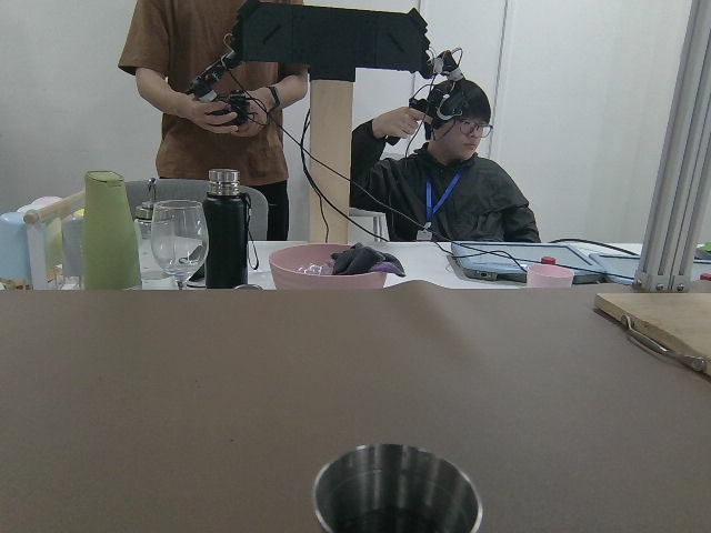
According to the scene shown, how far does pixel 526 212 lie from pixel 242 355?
1.46 m

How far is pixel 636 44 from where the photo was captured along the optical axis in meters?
2.66

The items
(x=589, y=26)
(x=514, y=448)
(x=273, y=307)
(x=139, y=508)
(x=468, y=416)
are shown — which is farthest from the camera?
(x=589, y=26)

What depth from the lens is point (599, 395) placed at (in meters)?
0.44

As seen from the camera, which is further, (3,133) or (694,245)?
(3,133)

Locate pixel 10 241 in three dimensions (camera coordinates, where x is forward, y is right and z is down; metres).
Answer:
(0.720, -0.484, -0.039)

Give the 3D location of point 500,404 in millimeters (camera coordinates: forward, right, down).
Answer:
(416, 116, 109)

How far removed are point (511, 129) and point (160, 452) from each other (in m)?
2.68

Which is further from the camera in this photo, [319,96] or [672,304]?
[319,96]

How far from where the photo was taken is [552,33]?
258.6 centimetres

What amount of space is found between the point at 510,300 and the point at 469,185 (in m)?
1.09

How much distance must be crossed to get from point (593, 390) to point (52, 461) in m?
0.42

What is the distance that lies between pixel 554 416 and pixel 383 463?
28.6cm

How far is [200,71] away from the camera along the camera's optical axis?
1.50 meters

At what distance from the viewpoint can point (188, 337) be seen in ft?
1.67

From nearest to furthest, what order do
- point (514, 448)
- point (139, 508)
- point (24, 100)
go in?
point (139, 508) → point (514, 448) → point (24, 100)

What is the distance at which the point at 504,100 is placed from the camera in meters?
2.65

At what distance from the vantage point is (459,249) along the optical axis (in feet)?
4.01

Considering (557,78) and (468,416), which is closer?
(468,416)

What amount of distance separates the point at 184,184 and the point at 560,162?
2.14 metres

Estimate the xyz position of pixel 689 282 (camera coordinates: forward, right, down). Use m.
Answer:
(0.709, 0.458, 0.018)

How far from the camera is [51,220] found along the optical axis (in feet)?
2.52

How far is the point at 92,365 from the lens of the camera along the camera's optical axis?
447 mm
